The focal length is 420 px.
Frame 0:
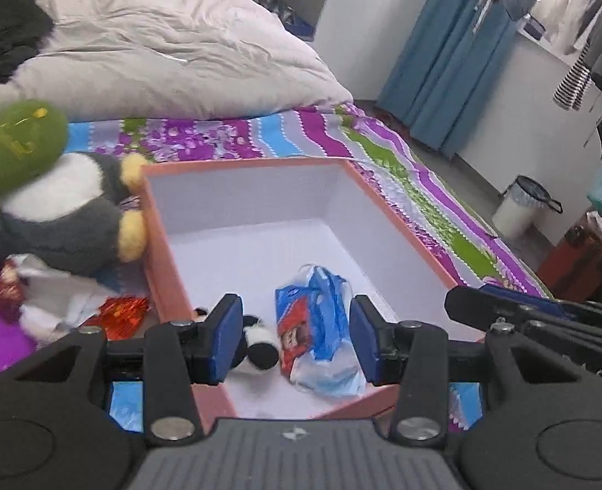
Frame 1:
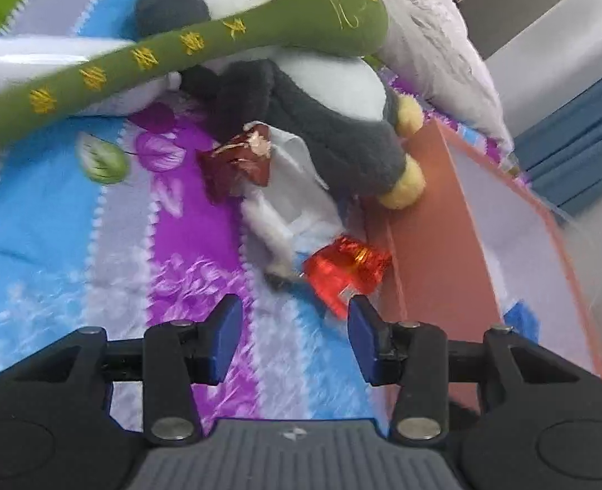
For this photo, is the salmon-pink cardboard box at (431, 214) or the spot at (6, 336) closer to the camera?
the spot at (6, 336)
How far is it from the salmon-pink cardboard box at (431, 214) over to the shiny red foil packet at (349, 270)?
about 0.10 m
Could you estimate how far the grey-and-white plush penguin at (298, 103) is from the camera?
about 0.34 m
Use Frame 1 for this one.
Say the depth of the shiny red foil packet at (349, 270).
about 0.35 m
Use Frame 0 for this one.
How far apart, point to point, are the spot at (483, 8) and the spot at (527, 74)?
about 0.51 m
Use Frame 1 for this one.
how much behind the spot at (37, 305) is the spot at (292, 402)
about 0.08 m
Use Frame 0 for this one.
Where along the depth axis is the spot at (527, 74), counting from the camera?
about 1.94 m
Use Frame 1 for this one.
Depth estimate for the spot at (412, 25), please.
about 0.64 m
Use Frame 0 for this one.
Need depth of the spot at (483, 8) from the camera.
about 1.66 m
